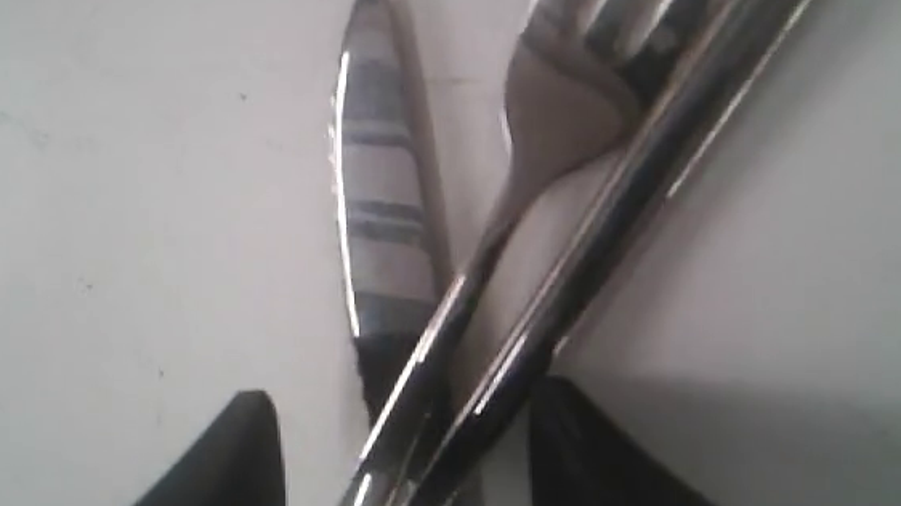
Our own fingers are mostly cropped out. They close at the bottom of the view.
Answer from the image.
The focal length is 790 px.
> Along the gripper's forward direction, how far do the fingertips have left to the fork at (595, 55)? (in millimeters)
21 millimeters
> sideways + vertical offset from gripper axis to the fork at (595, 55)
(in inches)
right by 1.2 inches / up by 2.4 inches
